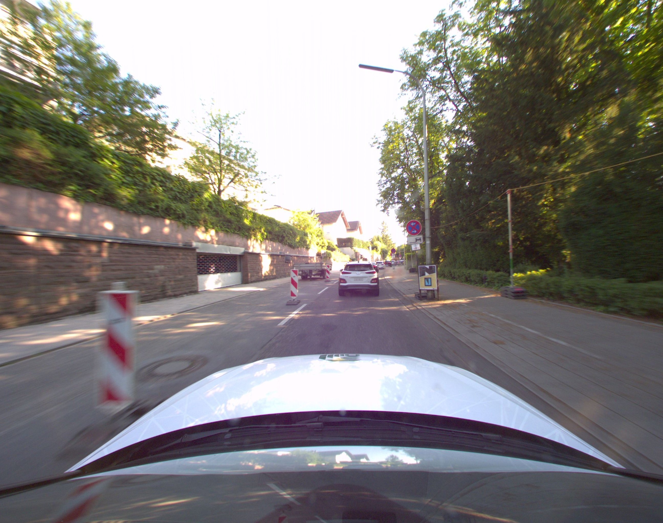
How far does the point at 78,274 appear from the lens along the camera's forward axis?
7305 millimetres

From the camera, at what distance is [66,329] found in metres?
5.76

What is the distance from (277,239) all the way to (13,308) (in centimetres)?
2007

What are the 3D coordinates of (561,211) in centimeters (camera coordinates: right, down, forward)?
(662, -142, 728)

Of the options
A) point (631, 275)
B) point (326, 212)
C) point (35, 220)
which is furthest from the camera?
point (326, 212)

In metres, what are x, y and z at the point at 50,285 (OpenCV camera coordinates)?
(-7.67, 0.69, 6.66)

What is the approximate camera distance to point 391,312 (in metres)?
7.44

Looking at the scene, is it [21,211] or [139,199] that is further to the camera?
[139,199]

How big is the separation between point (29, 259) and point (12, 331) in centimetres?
176

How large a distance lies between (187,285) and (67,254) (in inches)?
198

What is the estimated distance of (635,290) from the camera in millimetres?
4901

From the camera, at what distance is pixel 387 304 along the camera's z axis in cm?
876

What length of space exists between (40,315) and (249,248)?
13.4m

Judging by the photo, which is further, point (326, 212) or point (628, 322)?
point (326, 212)

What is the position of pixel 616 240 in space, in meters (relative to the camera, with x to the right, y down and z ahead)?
(6.85, -0.47, 6.06)

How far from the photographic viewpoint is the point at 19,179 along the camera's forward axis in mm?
6705

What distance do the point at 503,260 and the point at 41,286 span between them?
16133mm

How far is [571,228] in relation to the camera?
7140mm

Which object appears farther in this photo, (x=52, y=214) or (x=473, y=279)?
(x=473, y=279)

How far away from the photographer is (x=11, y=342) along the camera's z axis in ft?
15.9

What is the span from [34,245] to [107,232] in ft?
8.54

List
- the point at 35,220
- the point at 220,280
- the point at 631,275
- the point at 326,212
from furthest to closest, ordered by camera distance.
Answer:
the point at 326,212 > the point at 220,280 > the point at 35,220 > the point at 631,275

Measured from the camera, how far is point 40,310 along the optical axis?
21.0 ft
